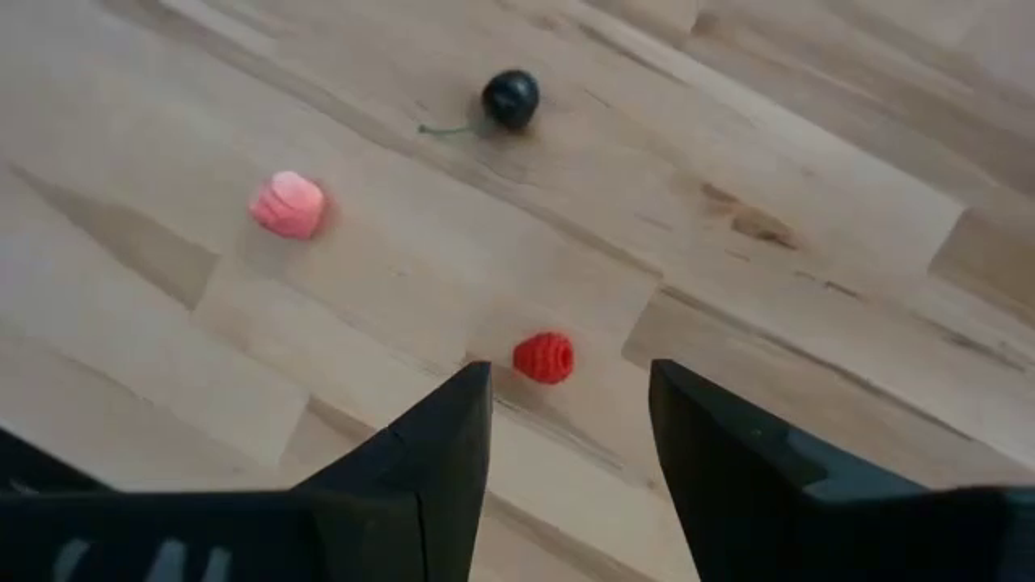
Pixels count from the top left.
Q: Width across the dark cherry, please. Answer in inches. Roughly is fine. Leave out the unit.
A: 1
